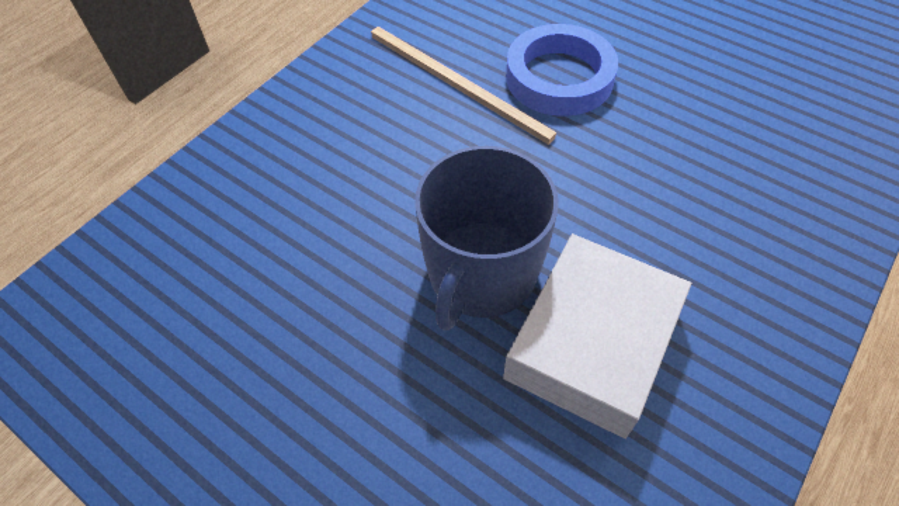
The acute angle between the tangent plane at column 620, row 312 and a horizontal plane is 0 deg.
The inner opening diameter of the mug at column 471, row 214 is 0.093 metres.
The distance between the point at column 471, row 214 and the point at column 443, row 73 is 0.187 metres.
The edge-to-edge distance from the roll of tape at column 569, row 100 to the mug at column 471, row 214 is 0.142 metres.
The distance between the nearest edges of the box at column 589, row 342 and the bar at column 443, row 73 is 0.130 metres.
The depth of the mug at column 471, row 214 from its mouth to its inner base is 0.086 metres.
